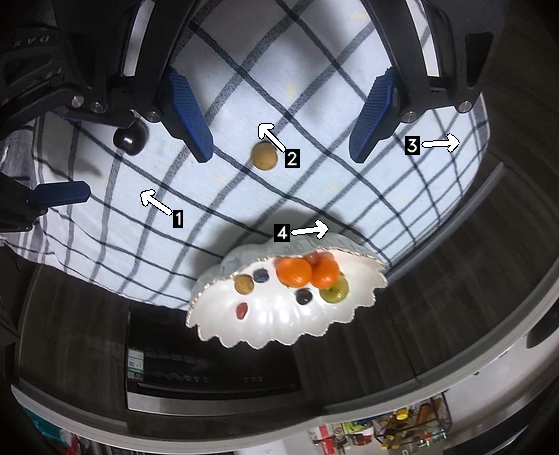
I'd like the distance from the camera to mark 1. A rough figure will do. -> ~179mm
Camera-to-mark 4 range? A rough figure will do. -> ~269mm
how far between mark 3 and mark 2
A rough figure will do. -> ~256mm
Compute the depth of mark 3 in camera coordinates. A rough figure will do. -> ~206mm
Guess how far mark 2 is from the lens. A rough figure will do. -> ~167mm
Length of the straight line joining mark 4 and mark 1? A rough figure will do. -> ~215mm
